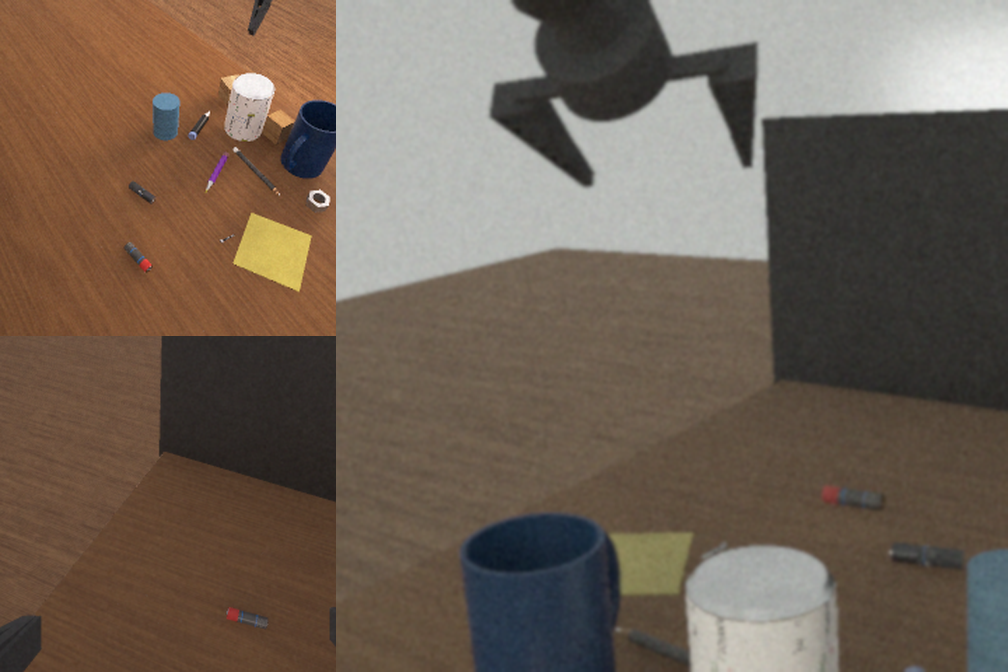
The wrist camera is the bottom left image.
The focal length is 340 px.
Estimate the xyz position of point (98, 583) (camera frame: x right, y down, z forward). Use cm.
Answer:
(-9.1, 10.5, 47.6)

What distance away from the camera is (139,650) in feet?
1.361

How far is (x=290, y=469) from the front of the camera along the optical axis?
0.595 meters

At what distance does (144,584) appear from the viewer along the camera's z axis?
475mm

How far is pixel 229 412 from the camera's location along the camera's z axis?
57.4cm

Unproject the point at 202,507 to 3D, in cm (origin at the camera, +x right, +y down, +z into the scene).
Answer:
(6.1, 0.5, 58.2)

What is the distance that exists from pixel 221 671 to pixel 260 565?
158mm

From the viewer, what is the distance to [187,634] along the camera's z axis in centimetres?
42.8

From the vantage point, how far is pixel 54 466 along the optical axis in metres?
1.732

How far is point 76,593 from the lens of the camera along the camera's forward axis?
1.525ft

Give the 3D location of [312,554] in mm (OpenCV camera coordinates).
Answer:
(223, 77, 516)

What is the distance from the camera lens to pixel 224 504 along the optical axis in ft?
1.930

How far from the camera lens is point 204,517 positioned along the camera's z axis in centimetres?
56.6
